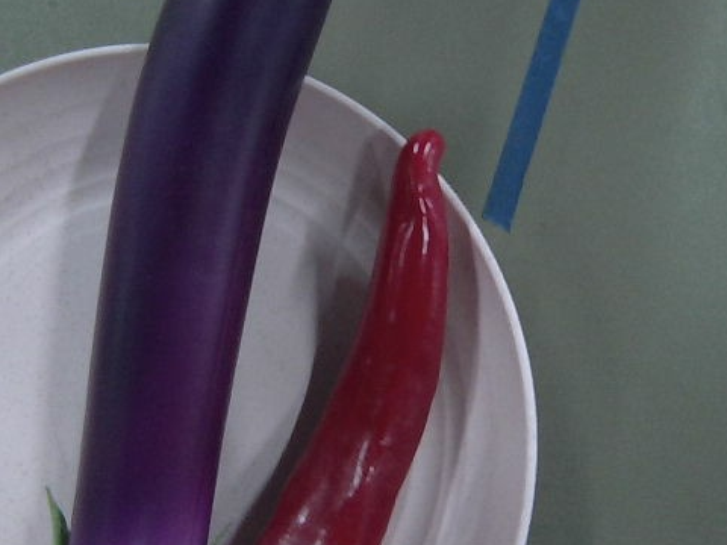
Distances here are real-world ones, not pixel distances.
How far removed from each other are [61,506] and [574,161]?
19.8 centimetres

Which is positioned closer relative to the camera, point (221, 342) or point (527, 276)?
point (221, 342)

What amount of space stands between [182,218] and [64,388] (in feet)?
0.254

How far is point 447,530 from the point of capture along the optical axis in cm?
20.2

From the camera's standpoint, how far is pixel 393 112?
0.244 meters

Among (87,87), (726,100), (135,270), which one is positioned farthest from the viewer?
(726,100)

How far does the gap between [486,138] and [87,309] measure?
0.143m

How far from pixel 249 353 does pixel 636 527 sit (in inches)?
5.09

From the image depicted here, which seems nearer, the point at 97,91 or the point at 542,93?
the point at 97,91

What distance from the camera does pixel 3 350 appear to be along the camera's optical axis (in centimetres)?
21.9

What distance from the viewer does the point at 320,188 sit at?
226 millimetres

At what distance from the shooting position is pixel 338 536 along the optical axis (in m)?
0.185

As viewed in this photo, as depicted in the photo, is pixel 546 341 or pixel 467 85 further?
pixel 467 85

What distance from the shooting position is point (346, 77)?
0.811ft

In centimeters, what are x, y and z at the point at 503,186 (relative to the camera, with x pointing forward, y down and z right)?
(23.7, -2.8, 4.6)

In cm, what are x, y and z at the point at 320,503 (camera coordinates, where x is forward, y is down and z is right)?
(18.7, 6.2, -1.2)

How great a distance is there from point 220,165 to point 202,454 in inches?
3.05

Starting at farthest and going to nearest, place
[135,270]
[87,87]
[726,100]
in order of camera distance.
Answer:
[726,100] > [87,87] > [135,270]

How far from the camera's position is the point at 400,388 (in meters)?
0.192

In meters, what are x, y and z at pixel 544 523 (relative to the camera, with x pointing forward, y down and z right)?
(0.212, 0.076, 0.055)

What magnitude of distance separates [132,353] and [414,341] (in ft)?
0.248

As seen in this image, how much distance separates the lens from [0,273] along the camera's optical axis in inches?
8.81

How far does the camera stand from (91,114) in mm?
224
